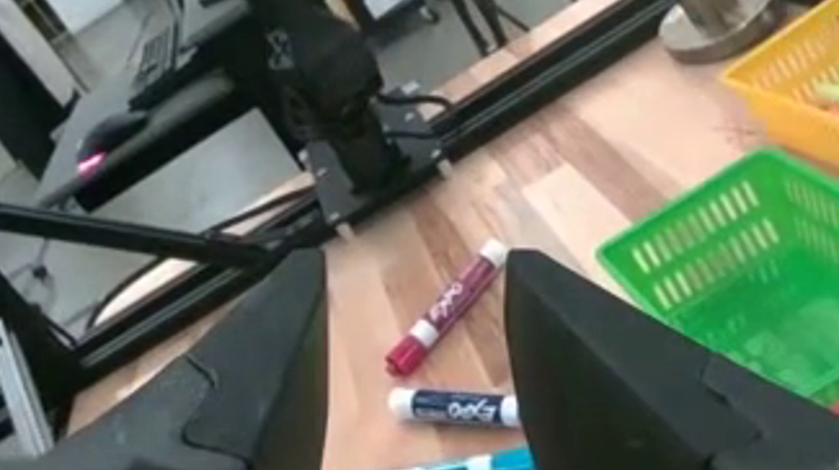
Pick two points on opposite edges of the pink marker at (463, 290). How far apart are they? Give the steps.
Actual size ~ 12.1 cm
Endpoints: (391, 373), (503, 245)
Apparent size = sqrt((503 - 391)**2 + (373 - 245)**2) = 170 px
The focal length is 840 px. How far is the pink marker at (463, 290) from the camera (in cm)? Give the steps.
Depth = focal length * actual size / apparent size = 840 * 12.1 / 170 = 59.8 cm
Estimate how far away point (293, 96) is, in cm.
73.4
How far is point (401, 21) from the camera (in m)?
3.676
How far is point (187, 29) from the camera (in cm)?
129.8
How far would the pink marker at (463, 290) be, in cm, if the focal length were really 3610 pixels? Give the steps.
Depth = focal length * actual size / apparent size = 3610 * 12.1 / 170 = 256.9 cm
